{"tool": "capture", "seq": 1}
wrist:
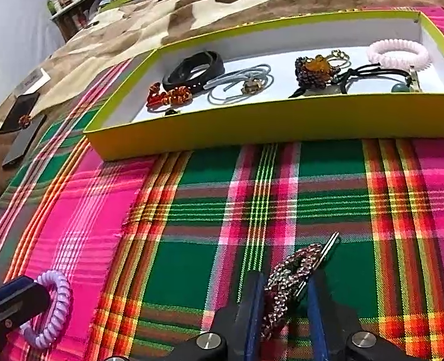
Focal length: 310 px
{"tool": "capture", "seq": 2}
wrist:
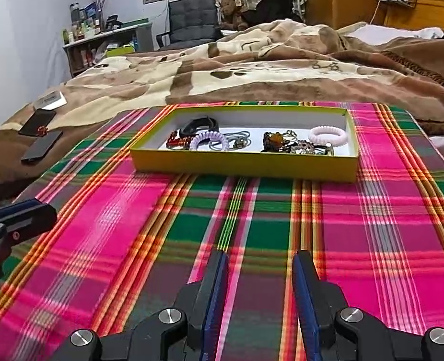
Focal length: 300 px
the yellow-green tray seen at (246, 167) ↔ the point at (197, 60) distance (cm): 98.3
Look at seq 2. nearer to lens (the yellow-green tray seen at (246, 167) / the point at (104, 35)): yellow-green tray seen at (246, 167)
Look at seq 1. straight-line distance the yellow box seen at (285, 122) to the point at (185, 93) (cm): 12.1
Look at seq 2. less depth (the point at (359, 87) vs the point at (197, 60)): point at (359, 87)
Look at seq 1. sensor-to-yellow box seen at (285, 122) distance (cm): 17.9
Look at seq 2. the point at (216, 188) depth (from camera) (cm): 33.2
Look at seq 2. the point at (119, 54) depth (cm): 223.0
